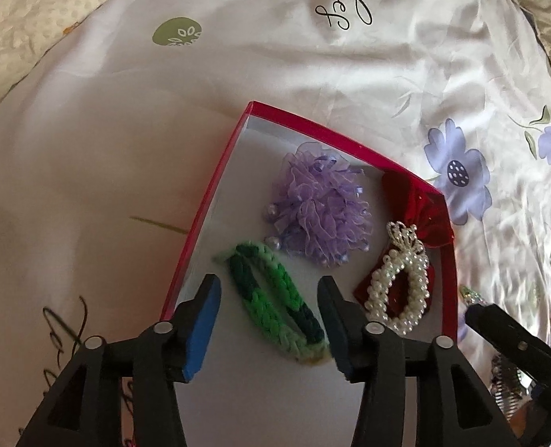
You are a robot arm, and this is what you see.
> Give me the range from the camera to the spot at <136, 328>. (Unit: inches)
Close to 4.4 inches.
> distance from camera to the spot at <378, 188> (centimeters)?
20.4 centimeters, roughly.
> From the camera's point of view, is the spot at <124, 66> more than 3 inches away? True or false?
true
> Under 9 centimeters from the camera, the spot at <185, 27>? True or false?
false
